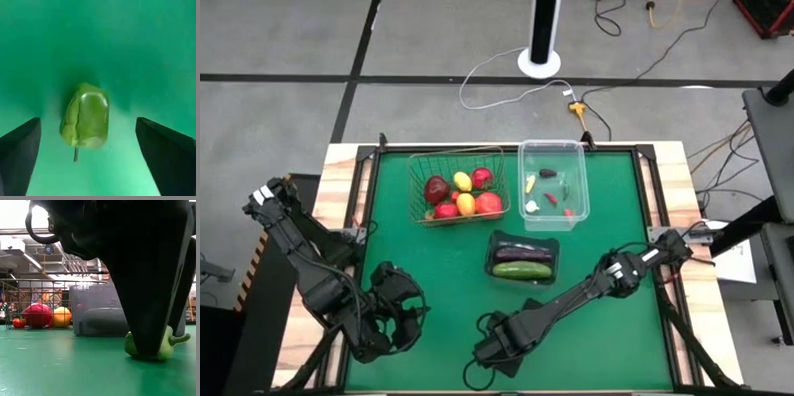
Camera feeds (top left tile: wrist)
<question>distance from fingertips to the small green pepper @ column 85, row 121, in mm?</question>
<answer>approx. 14 millimetres</answer>
